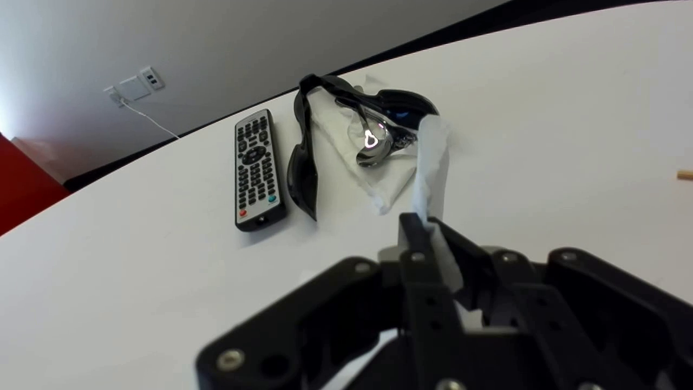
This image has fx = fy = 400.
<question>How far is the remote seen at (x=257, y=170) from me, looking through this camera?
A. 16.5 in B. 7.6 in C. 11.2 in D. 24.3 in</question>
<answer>A.</answer>
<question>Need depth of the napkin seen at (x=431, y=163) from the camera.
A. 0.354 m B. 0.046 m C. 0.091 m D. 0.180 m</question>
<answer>D.</answer>
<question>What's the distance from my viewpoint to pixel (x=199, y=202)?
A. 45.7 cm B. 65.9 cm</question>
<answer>A.</answer>
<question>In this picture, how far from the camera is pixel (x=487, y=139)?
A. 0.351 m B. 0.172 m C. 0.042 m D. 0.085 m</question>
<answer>A.</answer>
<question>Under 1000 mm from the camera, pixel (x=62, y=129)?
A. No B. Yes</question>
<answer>A.</answer>
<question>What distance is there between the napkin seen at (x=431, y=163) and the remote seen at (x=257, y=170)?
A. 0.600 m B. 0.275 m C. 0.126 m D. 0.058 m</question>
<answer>B.</answer>
